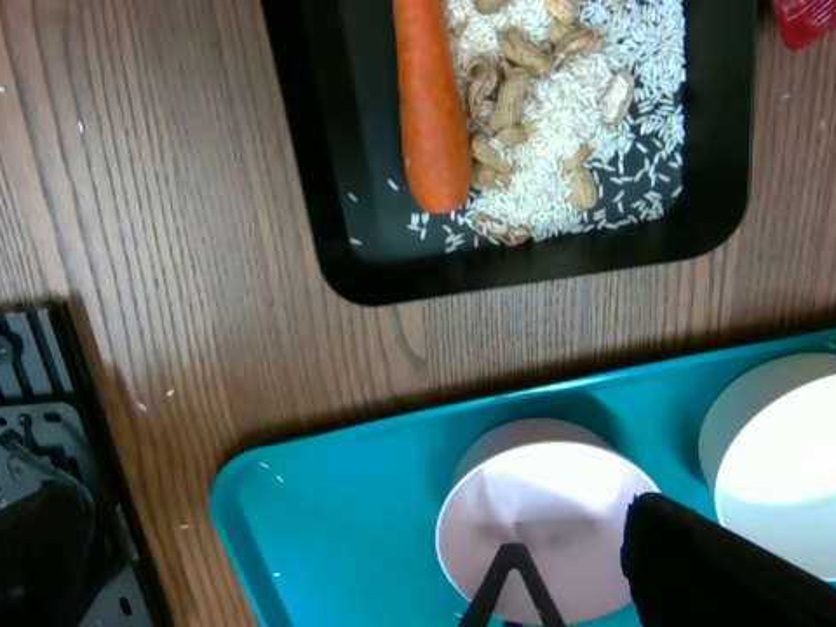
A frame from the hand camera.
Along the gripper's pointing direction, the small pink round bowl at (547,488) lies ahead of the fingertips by 184 millimetres.
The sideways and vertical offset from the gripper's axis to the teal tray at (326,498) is 19 millimetres left and 188 millimetres down.
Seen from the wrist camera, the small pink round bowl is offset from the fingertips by 113 millimetres right.
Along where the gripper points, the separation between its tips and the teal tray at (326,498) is 197 millimetres.
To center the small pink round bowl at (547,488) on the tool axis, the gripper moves 113 millimetres right and 167 millimetres down.
